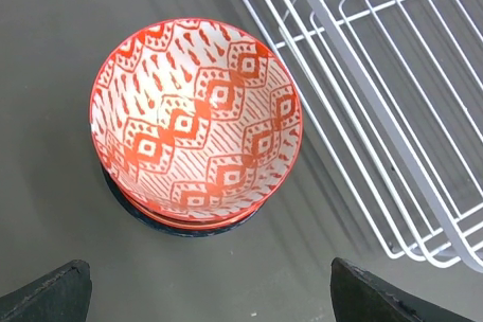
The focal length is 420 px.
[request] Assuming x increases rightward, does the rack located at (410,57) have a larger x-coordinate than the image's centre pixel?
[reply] yes
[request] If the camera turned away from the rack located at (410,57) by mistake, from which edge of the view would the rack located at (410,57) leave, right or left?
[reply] right
